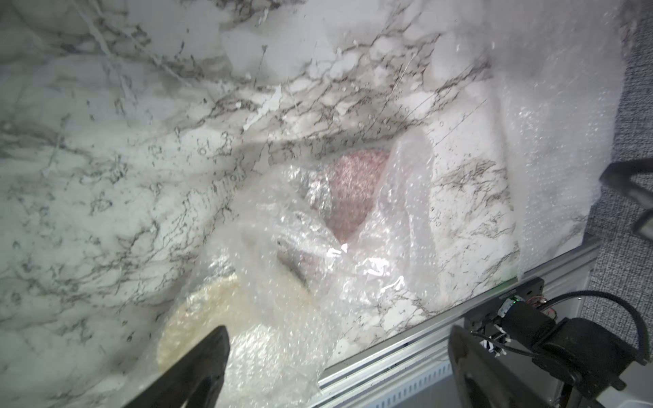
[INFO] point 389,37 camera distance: 22.5 cm
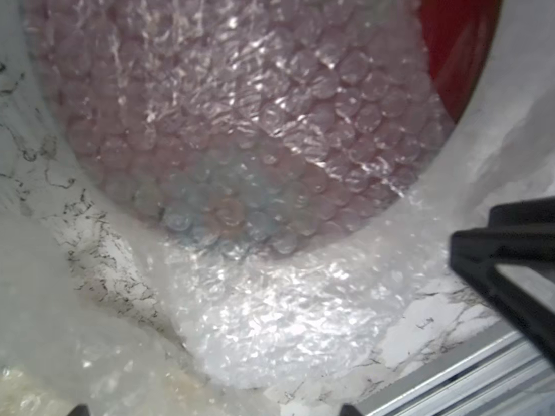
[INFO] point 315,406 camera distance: 22.1 cm
